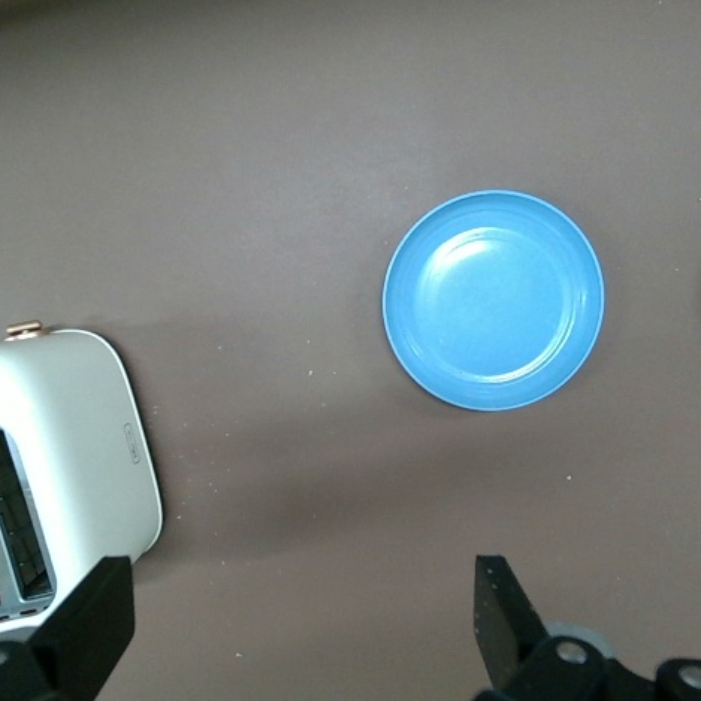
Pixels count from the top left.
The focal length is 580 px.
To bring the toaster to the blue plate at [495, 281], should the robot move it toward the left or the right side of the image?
right
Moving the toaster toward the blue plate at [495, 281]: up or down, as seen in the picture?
up
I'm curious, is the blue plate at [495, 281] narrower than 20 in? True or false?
true
